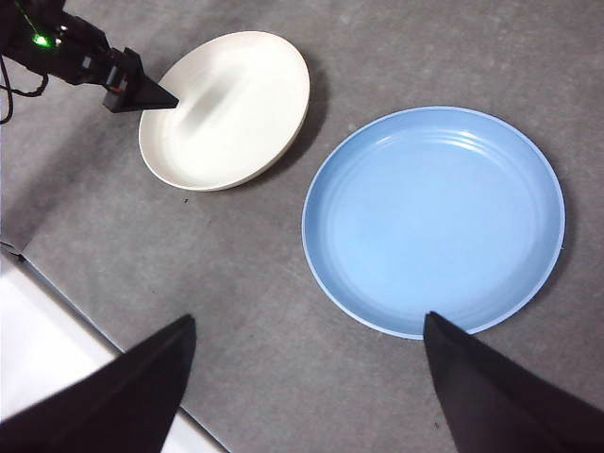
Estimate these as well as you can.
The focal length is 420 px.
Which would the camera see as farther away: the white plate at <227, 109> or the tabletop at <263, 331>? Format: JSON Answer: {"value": "white plate"}
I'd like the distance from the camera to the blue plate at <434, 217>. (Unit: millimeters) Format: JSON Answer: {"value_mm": 355}
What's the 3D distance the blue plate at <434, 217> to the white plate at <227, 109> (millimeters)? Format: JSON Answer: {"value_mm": 263}
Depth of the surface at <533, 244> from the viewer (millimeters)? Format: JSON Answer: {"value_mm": 317}
